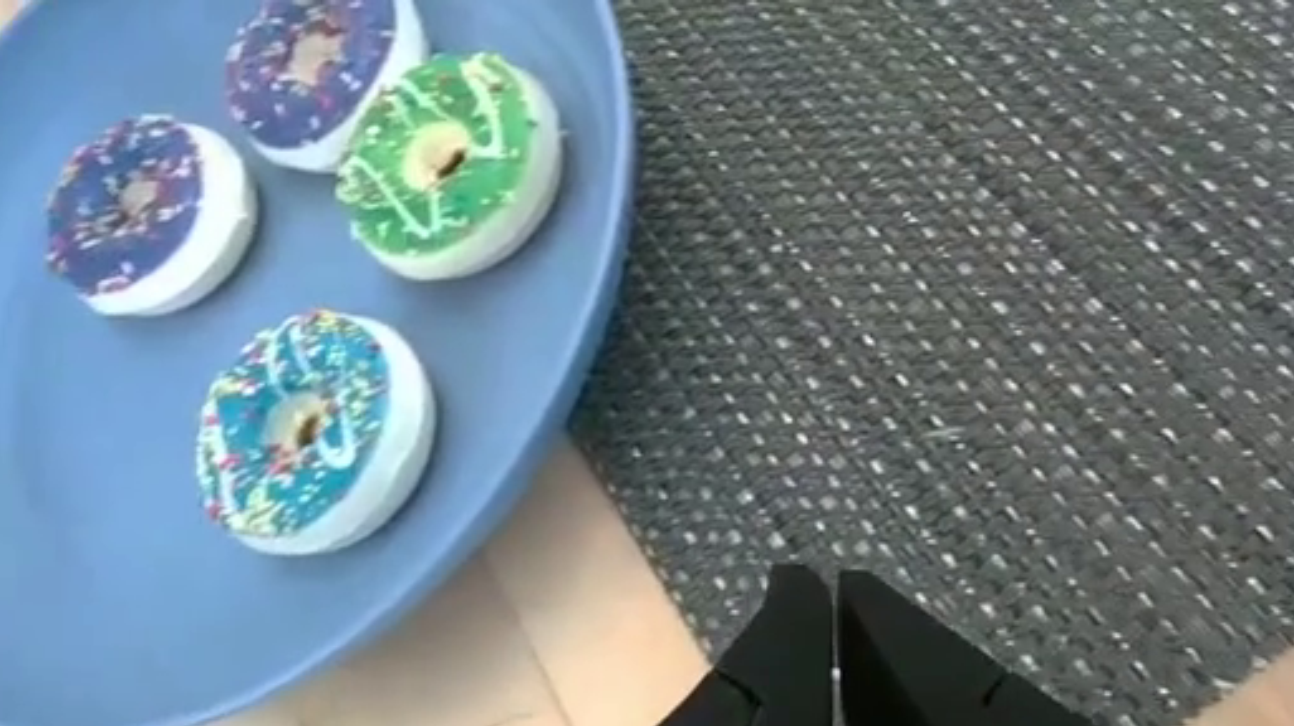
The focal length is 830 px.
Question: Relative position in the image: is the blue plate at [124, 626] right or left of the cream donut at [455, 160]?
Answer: left

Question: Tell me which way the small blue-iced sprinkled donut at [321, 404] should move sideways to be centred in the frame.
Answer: right

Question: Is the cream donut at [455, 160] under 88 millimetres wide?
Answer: yes

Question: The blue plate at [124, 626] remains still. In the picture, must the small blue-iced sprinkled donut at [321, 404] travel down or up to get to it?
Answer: down

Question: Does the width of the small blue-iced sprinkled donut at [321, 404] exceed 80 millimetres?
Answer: no

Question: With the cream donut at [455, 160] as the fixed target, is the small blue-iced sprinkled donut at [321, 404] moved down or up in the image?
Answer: up

